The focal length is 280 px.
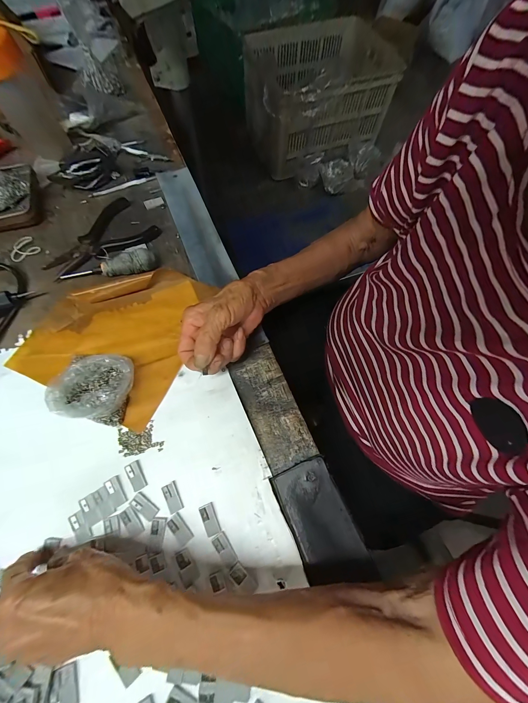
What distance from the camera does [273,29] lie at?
49.97 inches

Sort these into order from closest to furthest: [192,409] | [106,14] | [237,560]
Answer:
[237,560] < [192,409] < [106,14]

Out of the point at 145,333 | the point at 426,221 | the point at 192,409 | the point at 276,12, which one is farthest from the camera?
the point at 276,12

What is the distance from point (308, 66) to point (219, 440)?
6.141 feet

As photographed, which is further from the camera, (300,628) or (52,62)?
(52,62)

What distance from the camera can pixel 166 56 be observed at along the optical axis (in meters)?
0.47

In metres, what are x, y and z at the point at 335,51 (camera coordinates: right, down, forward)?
(0.350, -1.475, 1.356)

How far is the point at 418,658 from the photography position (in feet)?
0.52

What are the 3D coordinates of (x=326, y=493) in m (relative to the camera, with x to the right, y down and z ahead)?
(0.063, 0.142, 0.275)

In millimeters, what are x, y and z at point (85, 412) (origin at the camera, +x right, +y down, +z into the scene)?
(-179, 61, 277)

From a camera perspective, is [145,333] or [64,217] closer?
[145,333]

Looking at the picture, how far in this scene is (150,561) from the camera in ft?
0.84

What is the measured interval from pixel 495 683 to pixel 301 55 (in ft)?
6.53

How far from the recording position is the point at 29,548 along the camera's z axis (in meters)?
0.26

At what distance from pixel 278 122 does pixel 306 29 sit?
2.041 ft

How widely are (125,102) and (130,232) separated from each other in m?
0.31

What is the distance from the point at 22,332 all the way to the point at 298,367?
39.6 centimetres

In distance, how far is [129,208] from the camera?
1.405ft

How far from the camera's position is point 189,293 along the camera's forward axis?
364mm

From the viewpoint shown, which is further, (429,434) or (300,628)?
(429,434)

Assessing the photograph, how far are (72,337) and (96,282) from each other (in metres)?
0.08

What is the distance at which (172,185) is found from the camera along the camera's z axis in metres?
0.44

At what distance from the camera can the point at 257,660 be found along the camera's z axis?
0.569ft
